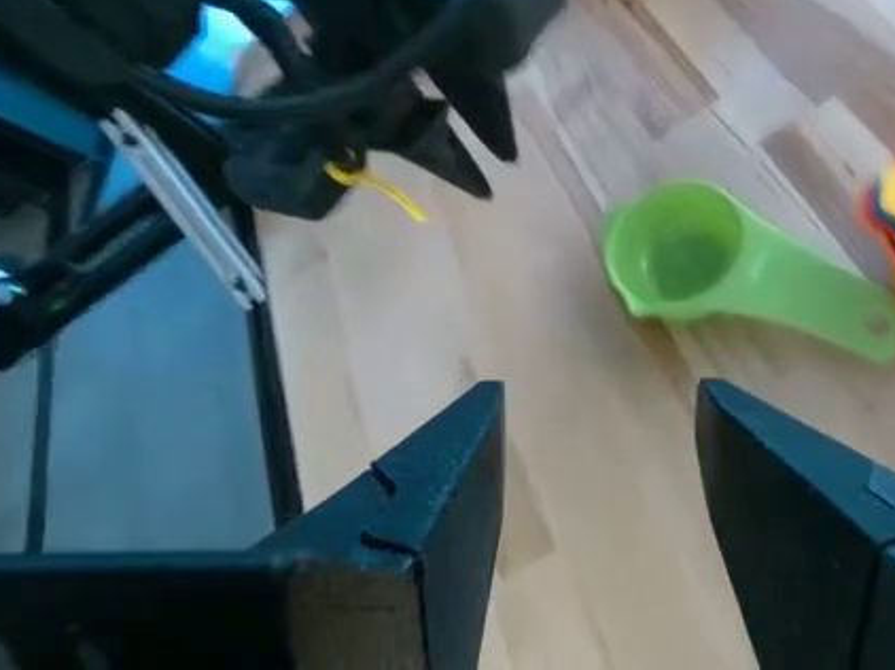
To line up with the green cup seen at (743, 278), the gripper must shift right.
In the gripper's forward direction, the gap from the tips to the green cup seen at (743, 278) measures 0.189m.
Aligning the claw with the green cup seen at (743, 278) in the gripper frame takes 0.076m right and 0.045m down.
